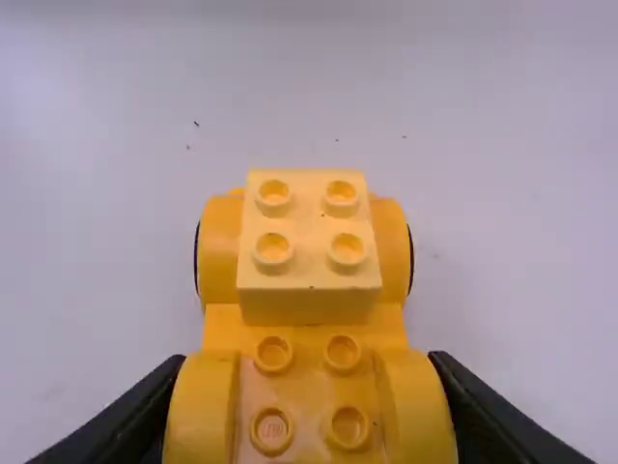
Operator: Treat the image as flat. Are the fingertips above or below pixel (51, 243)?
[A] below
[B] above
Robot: A
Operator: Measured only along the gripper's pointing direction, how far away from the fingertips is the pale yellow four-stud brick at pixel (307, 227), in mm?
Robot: 10 millimeters
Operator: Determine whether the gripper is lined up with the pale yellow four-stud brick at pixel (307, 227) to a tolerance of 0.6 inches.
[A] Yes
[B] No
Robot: B
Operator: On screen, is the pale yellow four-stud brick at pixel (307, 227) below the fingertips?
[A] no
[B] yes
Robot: A
